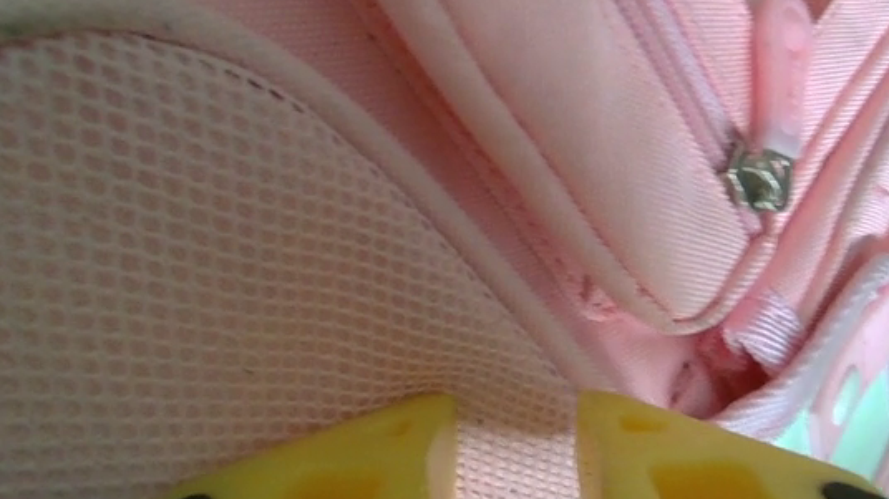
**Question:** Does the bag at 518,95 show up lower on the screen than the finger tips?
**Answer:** no

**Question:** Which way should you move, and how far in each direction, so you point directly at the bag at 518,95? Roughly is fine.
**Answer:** 0 centimetres right and 4 centimetres up

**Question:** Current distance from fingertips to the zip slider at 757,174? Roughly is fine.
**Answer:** 6 centimetres

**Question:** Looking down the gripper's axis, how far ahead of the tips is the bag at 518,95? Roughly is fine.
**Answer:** 2 centimetres

